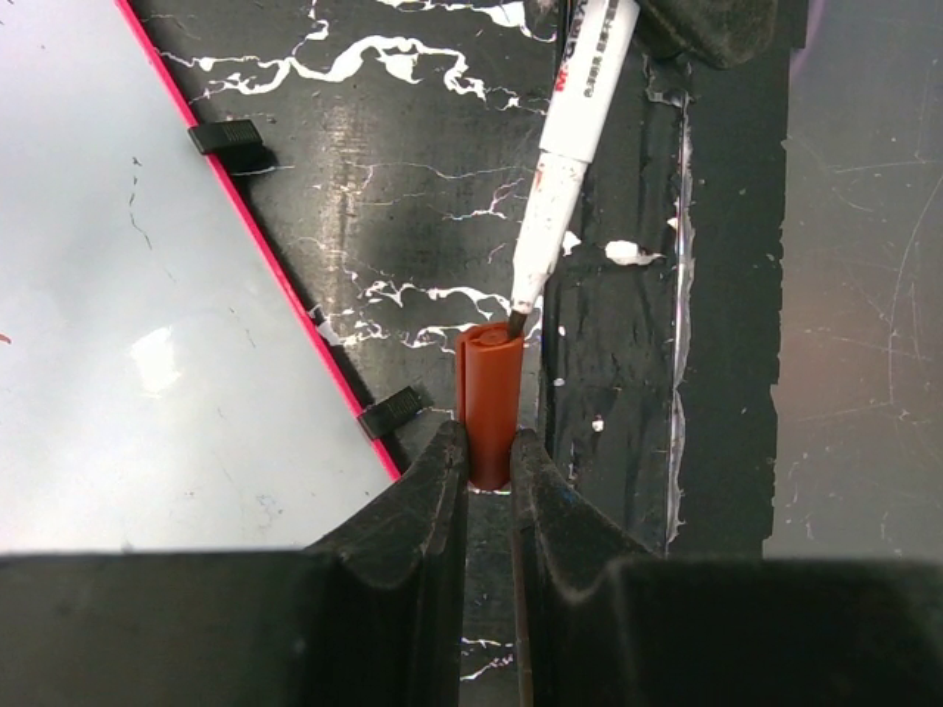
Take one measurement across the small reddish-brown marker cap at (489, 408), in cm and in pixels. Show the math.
Real size ≈ 3.6 cm
Endpoints: (489, 324), (489, 489)
Apparent size = 489 − 324 = 165 px
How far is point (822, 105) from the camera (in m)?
0.336
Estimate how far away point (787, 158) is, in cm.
33.5
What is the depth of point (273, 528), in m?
0.241
